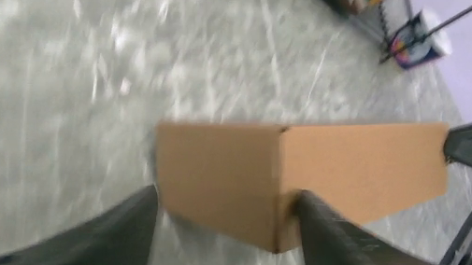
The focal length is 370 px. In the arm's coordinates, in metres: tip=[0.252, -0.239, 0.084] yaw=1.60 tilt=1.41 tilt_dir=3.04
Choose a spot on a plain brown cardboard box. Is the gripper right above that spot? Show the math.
Plain brown cardboard box: at (233, 178)
Spot straight below the gripper: (145, 233)
Gap right in the picture ≈ 0.005 m
Gap up in the picture ≈ 0.011 m
Picture right, in the arm's axes = (cos(yaw), sin(yaw)) = (cos(1.60), sin(1.60)) = (-0.029, 1.000)
Picture up, in the arm's axes = (-sin(yaw), cos(yaw)) = (-1.000, -0.029)
Move = gap right × picture right + gap up × picture up = 0.005 × (-0.029, 1.000) + 0.011 × (-1.000, -0.029) = (-0.011, 0.005) m
Target = tip + move = (0.252, -0.239) + (-0.011, 0.005) = (0.241, -0.234) m
Length of the move = √((-0.011)² + 0.005²) = 0.012 m
Lined up (within 0.02 m)? 0.012 < 0.02, so yes
